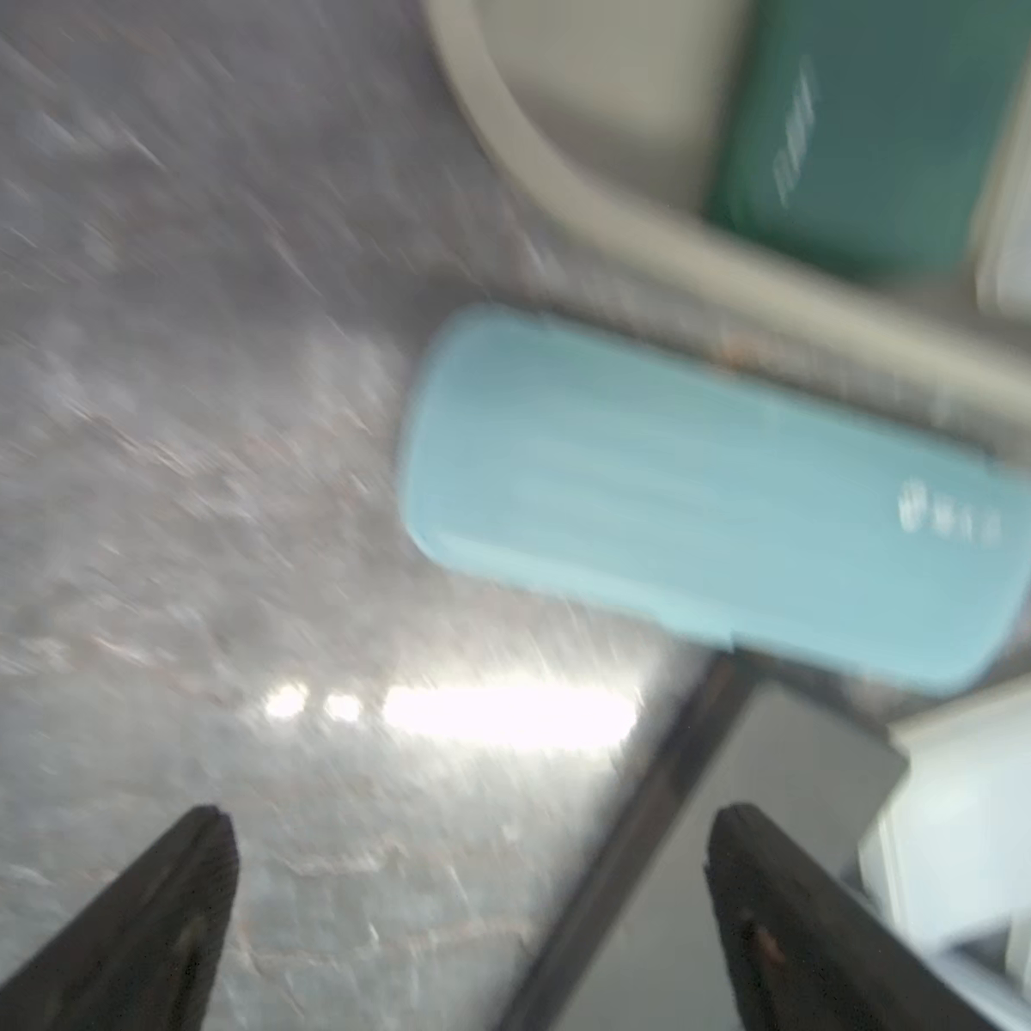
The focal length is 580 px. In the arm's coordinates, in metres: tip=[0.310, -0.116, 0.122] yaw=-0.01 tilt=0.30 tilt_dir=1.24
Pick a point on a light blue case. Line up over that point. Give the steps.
Light blue case: pixel (607, 474)
Going straight down, the gripper lands at: (429, 601)
Error right in the image ≈ 0.057 m
Error up in the image ≈ 0.044 m
Image right, in the arm's axes = (cos(yaw), sin(yaw)) = (cos(-0.01), sin(-0.01)) = (1.000, -0.010)
Image up, in the arm's axes = (-sin(yaw), cos(yaw)) = (0.010, 1.000)
Move = error right × image right + error up × image up = 0.057 × (1.000, -0.010) + 0.044 × (0.010, 1.000) = (0.057, 0.043) m
New position = tip + move = (0.310, -0.116) + (0.057, 0.043) = (0.367, -0.073) m
Length of the move = √(0.057² + 0.043²) = 0.071 m
Lined up before the move (within 0.02 m)? 0.071 ≥ 0.02, so no
